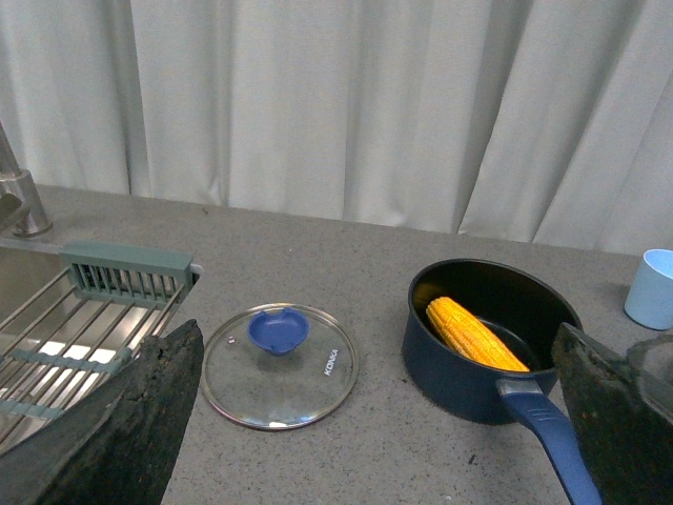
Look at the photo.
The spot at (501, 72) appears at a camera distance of 57.6 cm.
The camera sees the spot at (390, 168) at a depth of 67.2 cm.
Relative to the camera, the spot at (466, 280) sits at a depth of 49.6 cm.
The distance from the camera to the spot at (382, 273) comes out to 60.6 cm.
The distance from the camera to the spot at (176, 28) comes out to 58.7 cm.
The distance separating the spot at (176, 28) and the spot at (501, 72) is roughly 45.8 cm.
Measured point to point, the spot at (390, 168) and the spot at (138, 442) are 63.7 cm apart.
